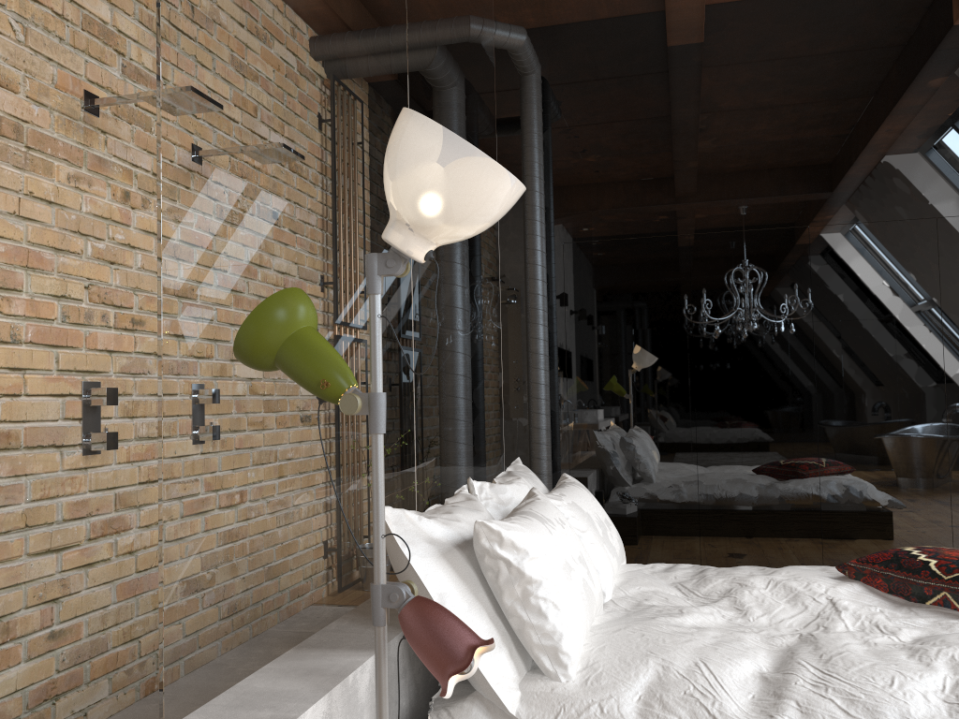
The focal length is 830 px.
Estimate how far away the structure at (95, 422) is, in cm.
279.7
